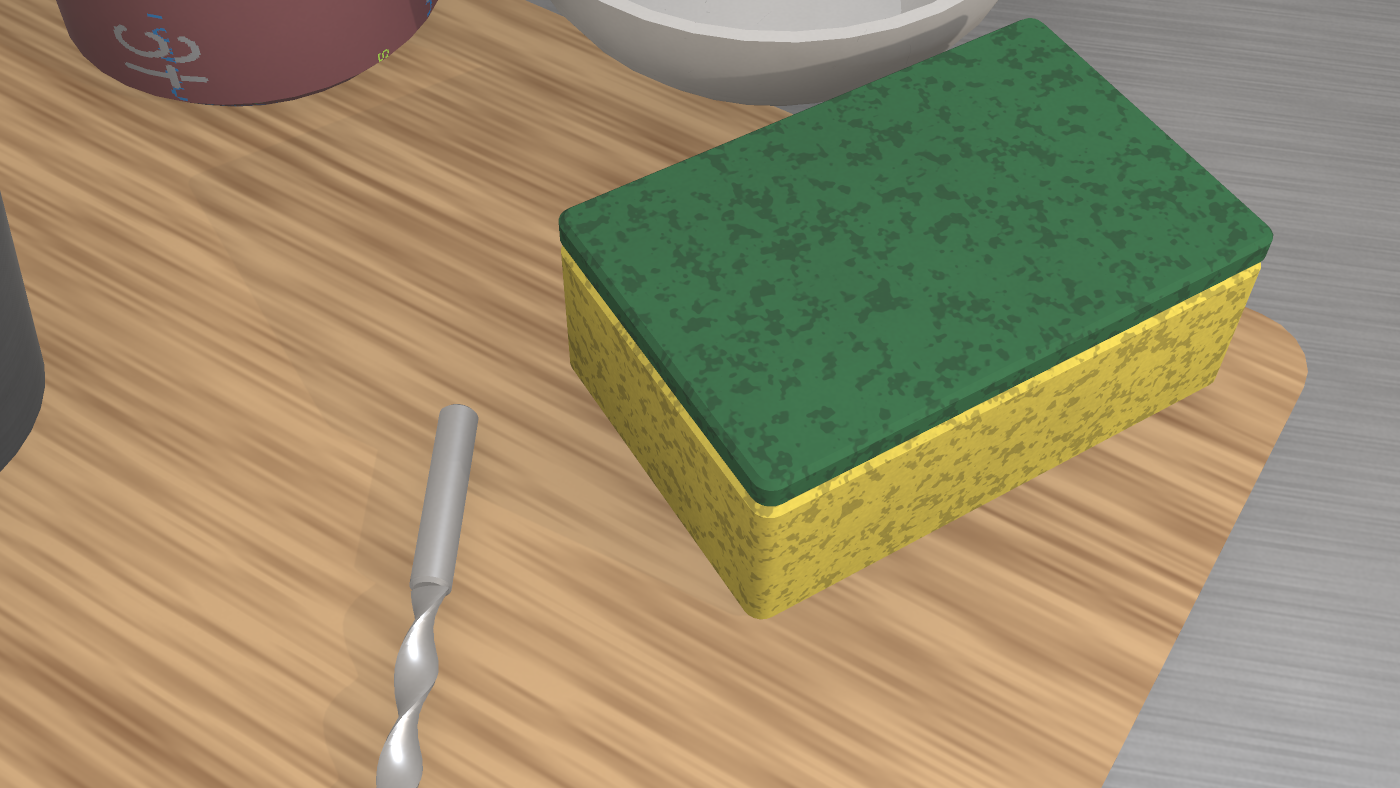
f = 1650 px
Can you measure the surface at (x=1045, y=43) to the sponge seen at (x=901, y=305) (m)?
0.069 m.
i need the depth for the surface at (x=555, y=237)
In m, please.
0.317 m.
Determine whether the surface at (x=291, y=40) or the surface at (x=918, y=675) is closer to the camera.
The surface at (x=918, y=675).
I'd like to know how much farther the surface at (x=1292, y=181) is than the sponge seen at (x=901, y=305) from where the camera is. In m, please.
0.074 m.
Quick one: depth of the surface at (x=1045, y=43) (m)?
0.293 m.
